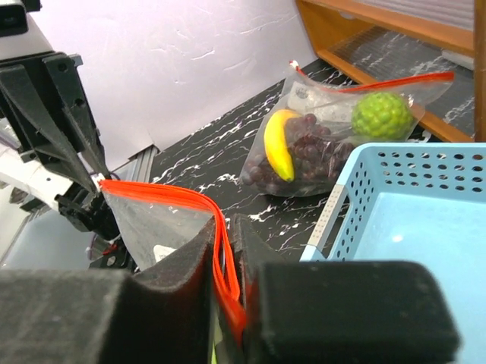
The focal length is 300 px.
how far in front of the tool tip is the light-blue basket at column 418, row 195, along the approach
In millimeters, please. Write numbers in words.
Answer: one hundred twenty-eight millimetres
How far in front of the tool tip does the yellow banana sit along the gripper's axis, ignoring sideways offset in millimeters? Write numbers in words.
Answer: two hundred sixteen millimetres
Is the bumpy lime-green ball still farther away than 330 millimetres along the line the tool tip is pointing?
Answer: no
Please say whether the bumpy lime-green ball lies to the right of the robot's hand.
Answer: yes
Which way should the end effector shift to line up with the light-blue basket, left or right?
Answer: right
